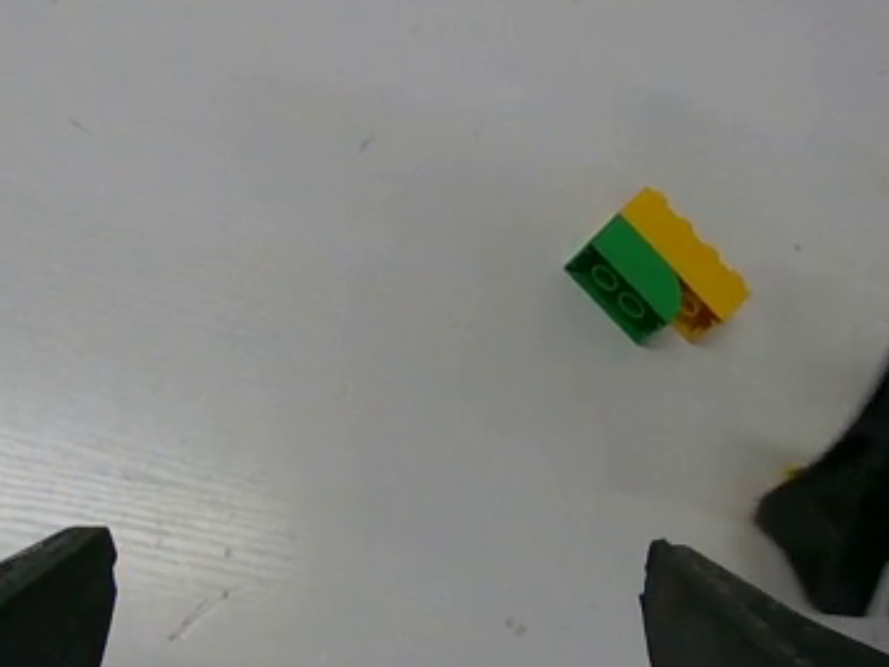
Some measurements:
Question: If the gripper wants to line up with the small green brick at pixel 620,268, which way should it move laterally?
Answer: right

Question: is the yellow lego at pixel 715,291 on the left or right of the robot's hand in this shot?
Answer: right

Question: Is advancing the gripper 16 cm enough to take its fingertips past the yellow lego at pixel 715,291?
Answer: no

